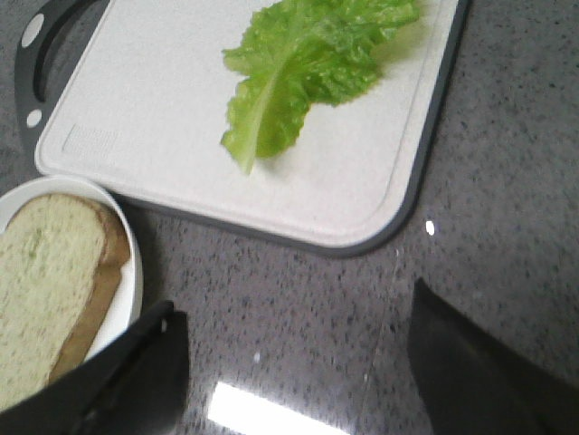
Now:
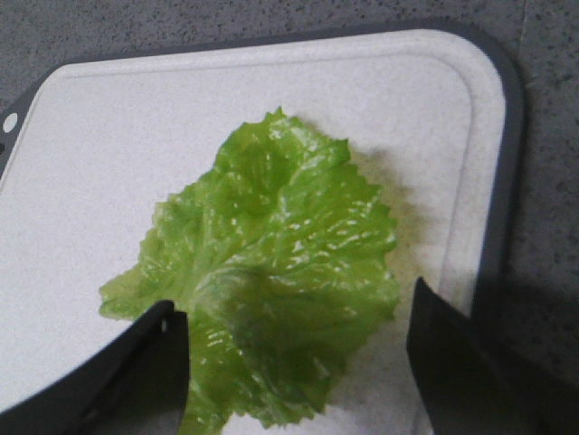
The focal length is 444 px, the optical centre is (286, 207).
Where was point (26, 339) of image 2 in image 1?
[146, 106]
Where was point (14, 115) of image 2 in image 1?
out of view
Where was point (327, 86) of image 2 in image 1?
out of view
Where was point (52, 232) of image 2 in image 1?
[161, 45]
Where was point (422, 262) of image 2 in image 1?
[421, 23]
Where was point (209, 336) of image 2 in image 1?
[305, 59]
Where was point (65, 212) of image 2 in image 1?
[171, 33]
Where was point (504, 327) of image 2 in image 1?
[458, 50]
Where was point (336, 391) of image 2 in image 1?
[374, 84]
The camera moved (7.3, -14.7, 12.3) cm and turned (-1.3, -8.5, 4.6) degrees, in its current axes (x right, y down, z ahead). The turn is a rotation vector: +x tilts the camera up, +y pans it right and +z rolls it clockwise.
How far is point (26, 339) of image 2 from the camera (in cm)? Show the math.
Match in image 1: (146, 106)
Lens distortion: small
With the camera's turn undone = (146, 106) rotated by (1.3, 8.5, -4.6) degrees = (207, 108)
Shift in y = 108 − 339 = -231 px
Pixels from centre = 108 − 207 = -99 px
Depth = (focal length × move down − pixels from centre × move ahead) / shift = (444 × (-14.7) − (-99) × 12.3) / (-231) = (-6526.8 − (-1217.7)) / (-231) = -5309.1 / (-231) = 23.0 cm
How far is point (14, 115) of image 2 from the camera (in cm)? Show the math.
Match in image 1: out of view, so can't triangulate
Estimated depth ≈ 31.0 cm
